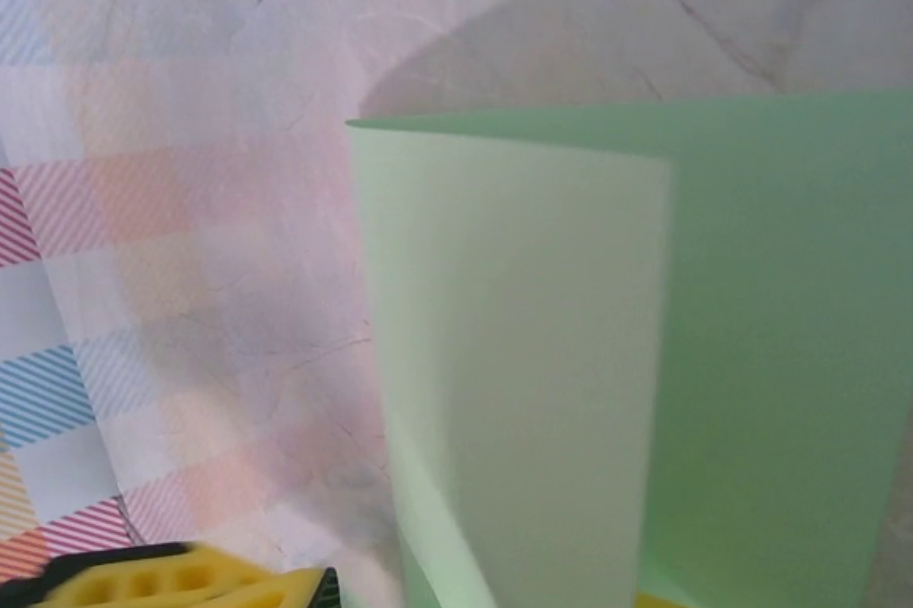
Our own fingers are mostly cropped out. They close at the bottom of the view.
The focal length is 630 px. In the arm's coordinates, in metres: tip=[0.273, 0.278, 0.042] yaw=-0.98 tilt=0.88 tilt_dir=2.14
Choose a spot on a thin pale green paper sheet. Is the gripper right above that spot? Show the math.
Thin pale green paper sheet: at (802, 289)
Spot straight below the gripper: (570, 509)
Offset right in the image: about 0.028 m
Offset up in the image: about 0.049 m
Image right, in the arm's axes = (cos(yaw), sin(yaw)) = (cos(-0.98), sin(-0.98)) = (0.557, -0.830)
Image up, in the arm's axes = (-sin(yaw), cos(yaw)) = (0.830, 0.557)
Move = offset right * image right + offset up * image up = 0.028 * (0.557, -0.830) + 0.049 * (0.830, 0.557) = (0.056, 0.004) m
Goal = tip + move = (0.273, 0.278) + (0.056, 0.004) = (0.329, 0.282) m
Length of the move = sqrt(0.056^2 + 0.004^2) = 0.056 m
Lined up (within 0.02 m)? 0.056 >= 0.02, so no
